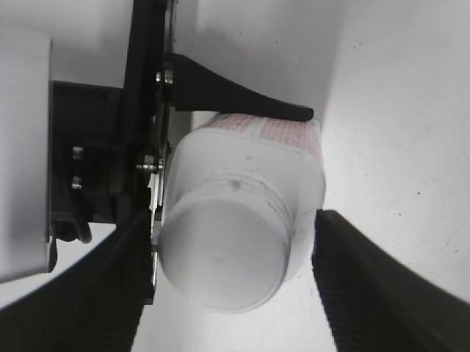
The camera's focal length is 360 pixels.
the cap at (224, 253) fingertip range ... 2 centimetres
